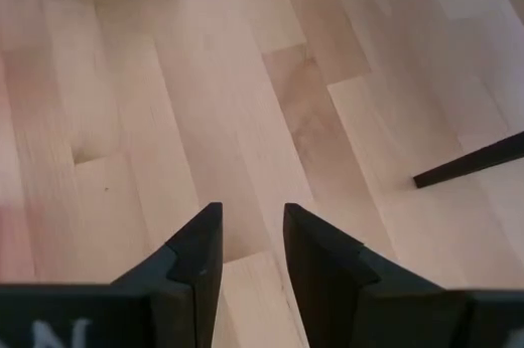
Question: Work out how far left or right the black shelf leg at 479,158 is from the claw.
a) left by 15.6 centimeters
b) right by 15.6 centimeters
Answer: b

